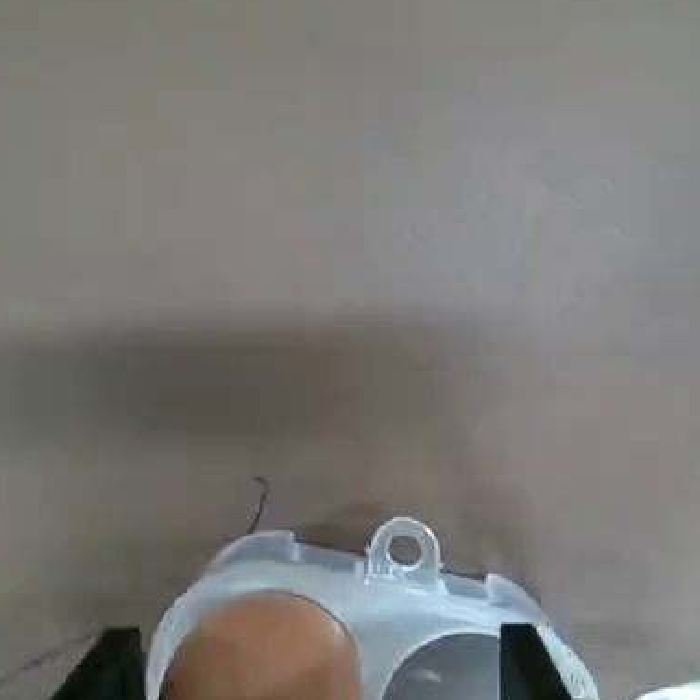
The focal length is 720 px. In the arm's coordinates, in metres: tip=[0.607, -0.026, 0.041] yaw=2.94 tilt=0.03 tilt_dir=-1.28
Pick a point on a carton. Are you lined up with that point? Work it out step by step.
Carton: at (383, 682)
Spot straight below the gripper: (327, 639)
Error right in the picture ≈ 0.013 m
Error up in the picture ≈ -0.012 m
Picture right, in the arm's axes = (cos(yaw), sin(yaw)) = (cos(2.94), sin(2.94)) = (-0.980, 0.200)
Picture up, in the arm's axes = (-sin(yaw), cos(yaw)) = (-0.200, -0.980)
Move = error right × picture right + error up × picture up = 0.013 × (-0.980, 0.200) + (-0.012) × (-0.200, -0.980) = (-0.010, 0.014) m
New position = tip + move = (0.607, -0.026) + (-0.010, 0.014) = (0.597, -0.012) m
Length of the move = √((-0.010)² + 0.014²) = 0.017 m
Lined up (within 0.02 m)? 0.017 < 0.02, so yes
